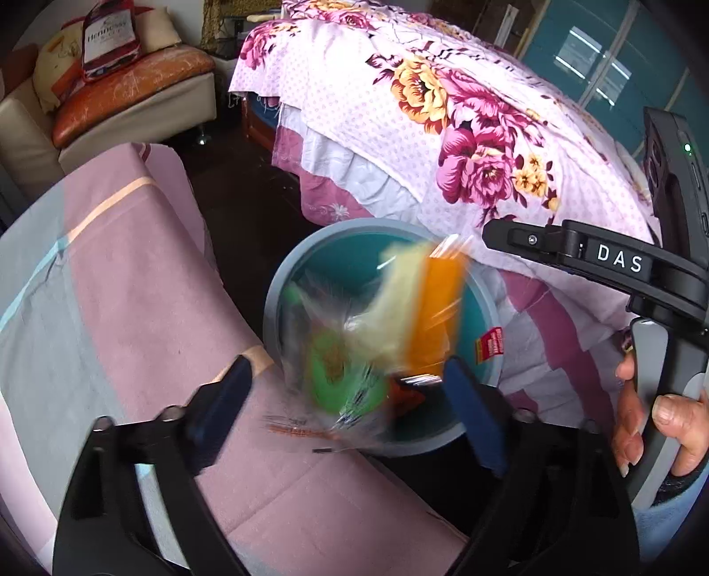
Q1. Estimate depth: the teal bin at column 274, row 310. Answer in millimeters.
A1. 219 mm

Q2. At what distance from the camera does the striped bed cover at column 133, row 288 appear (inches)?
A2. 5.8 in

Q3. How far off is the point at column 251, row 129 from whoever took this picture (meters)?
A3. 0.712 m

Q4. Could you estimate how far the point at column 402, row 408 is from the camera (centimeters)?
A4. 28.5 cm

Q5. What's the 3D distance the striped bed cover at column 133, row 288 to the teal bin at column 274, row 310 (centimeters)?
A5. 11.5 cm

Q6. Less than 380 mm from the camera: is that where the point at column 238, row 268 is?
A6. No

